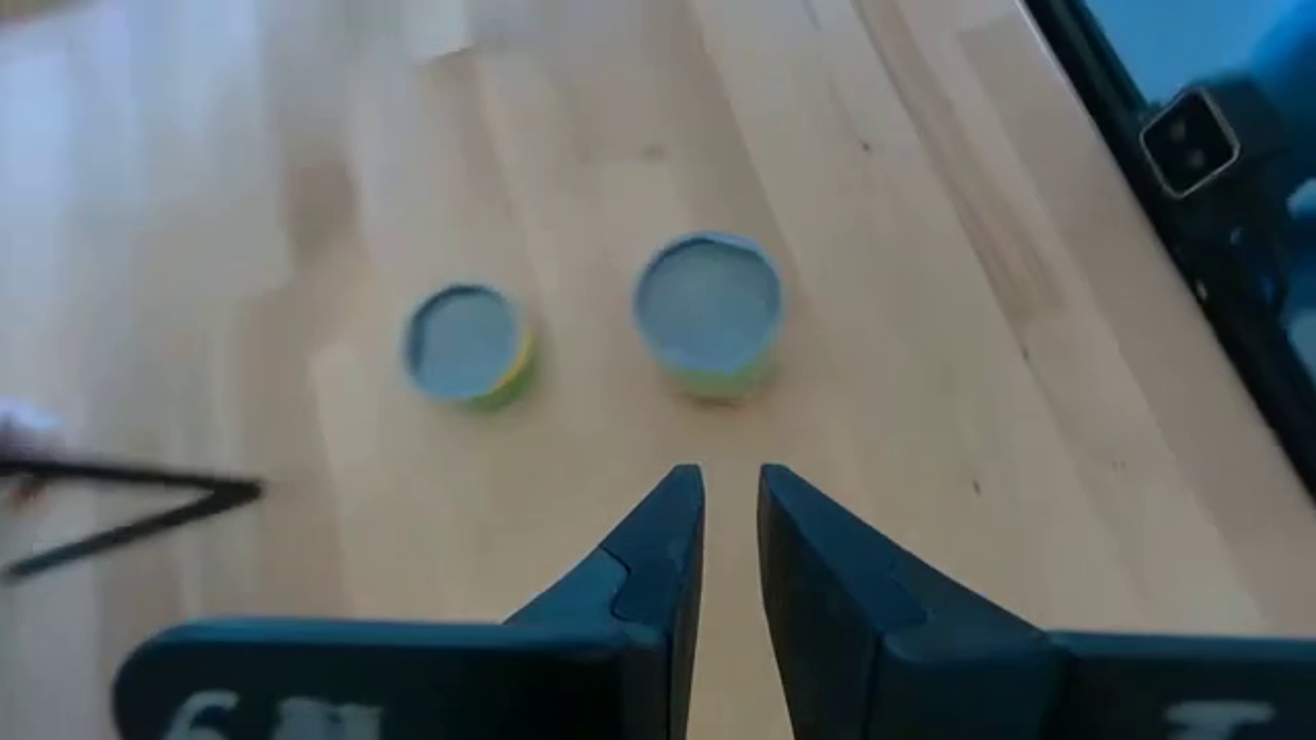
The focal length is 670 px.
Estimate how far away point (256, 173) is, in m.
0.430
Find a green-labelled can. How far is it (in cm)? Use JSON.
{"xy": [706, 307], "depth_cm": 28.7}
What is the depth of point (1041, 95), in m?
0.386
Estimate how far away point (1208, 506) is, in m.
0.321
